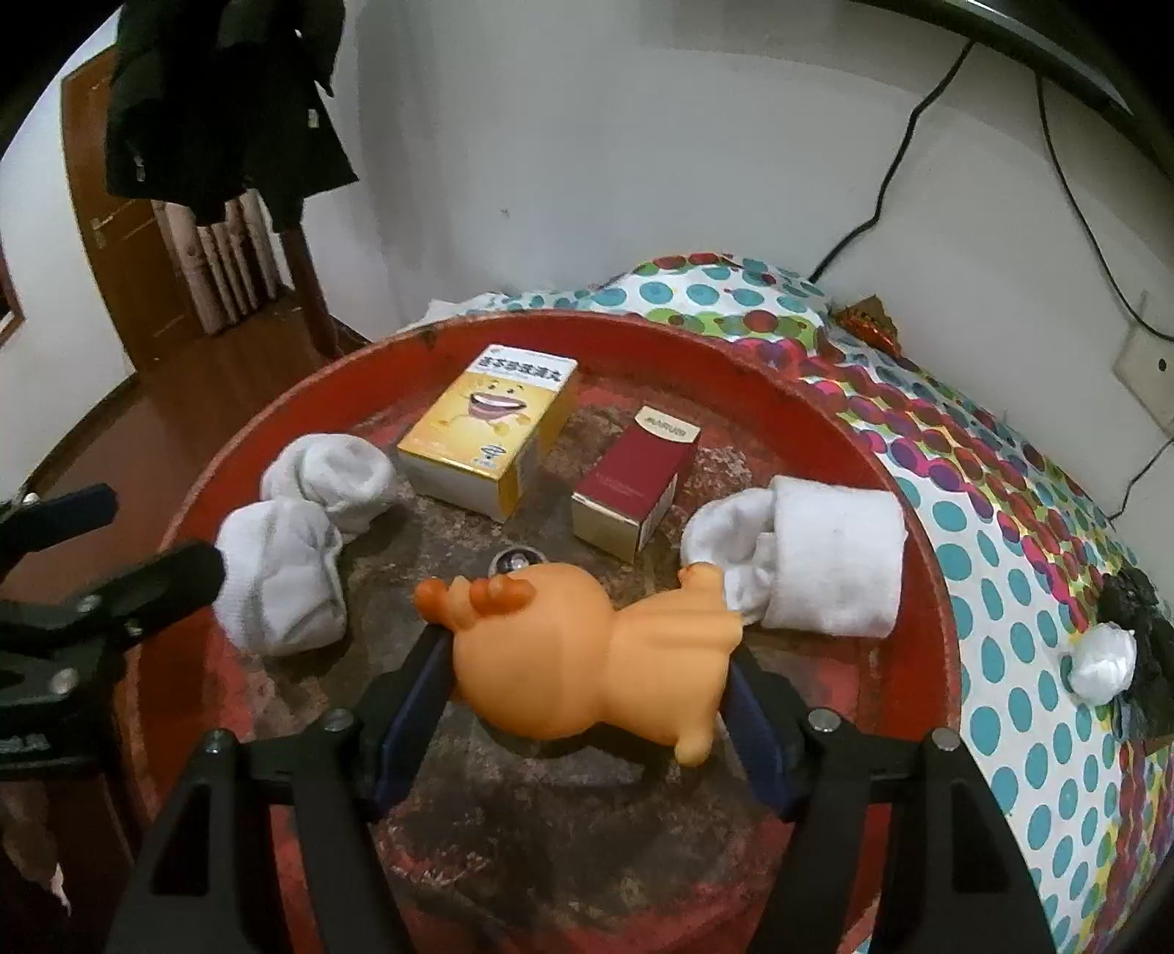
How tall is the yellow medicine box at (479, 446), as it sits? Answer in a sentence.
As it sits, the yellow medicine box at (479, 446) is 3.0 centimeters tall.
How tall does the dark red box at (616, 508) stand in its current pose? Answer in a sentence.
The dark red box at (616, 508) rises 2.8 centimeters from the table.
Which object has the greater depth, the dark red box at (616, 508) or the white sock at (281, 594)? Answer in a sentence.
Given the dark red box at (616, 508) and the white sock at (281, 594), the farther one from the lens is the dark red box.
